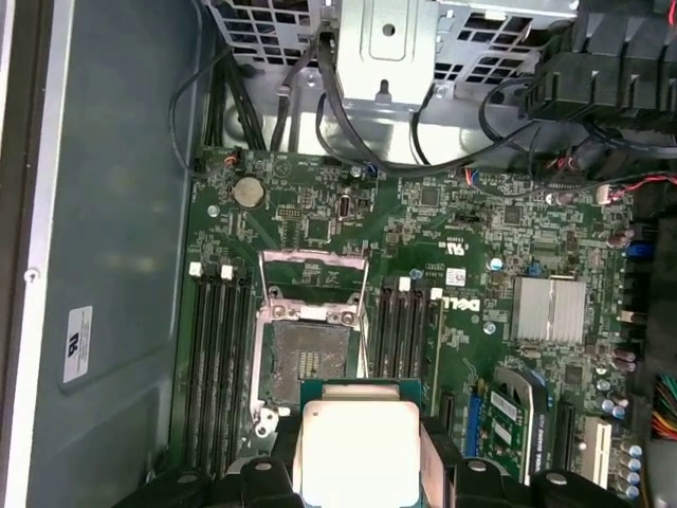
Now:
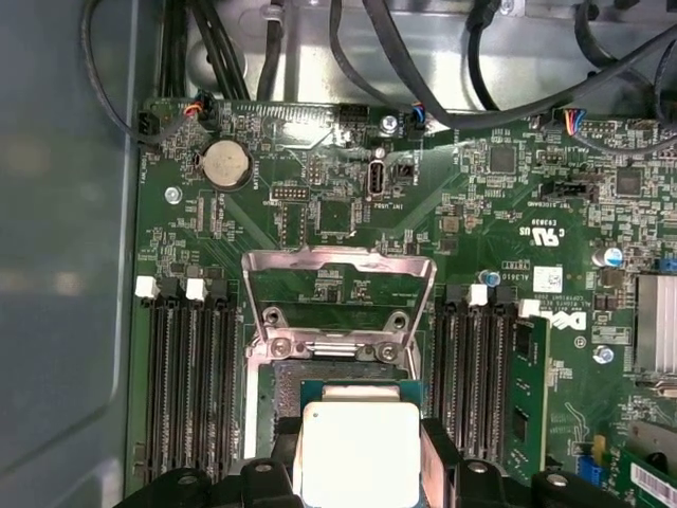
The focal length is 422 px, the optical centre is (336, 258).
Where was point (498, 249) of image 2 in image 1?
[424, 255]
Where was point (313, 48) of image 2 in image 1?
[310, 113]
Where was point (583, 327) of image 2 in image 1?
[477, 309]
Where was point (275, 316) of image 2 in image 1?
[276, 293]
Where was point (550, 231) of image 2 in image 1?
[459, 245]
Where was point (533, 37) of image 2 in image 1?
[458, 113]
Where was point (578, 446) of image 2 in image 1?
[470, 387]
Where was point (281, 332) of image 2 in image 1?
[279, 302]
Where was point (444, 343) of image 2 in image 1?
[384, 315]
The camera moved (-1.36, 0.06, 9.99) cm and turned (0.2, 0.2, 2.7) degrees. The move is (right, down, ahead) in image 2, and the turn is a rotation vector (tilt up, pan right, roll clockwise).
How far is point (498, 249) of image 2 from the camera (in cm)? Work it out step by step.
Match in image 1: (424, 255)
Lens distortion: small
With the camera's turn undone = (424, 255) rotated by (-0.2, -0.2, -2.7) degrees = (422, 252)
Parallax in x = 422 - 498 = -76 px
Pixels from centre = 422 - 336 = 86 px
Depth = (focal length × move right - pixels from centre × move ahead) / parallax = (422 × (-1.36) - 86 × 9.99) / (-76) = (-573.92 - 859.14) / (-76) = -1433.06 / (-76) = 18.9 cm
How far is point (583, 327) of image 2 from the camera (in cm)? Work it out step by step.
Match in image 1: (477, 309)
Lens distortion: small
With the camera's turn undone = (477, 309) rotated by (-0.2, -0.2, -2.7) degrees = (478, 304)
Parallax in x = 478 - 583 = -105 px
Pixels from centre = 478 - 336 = 142 px
Depth = (focal length × move right - pixels from centre × move ahead) / parallax = (422 × (-1.36) - 142 × 9.99) / (-105) = (-573.92 - 1418.58) / (-105) = -1992.5 / (-105) = 19.0 cm
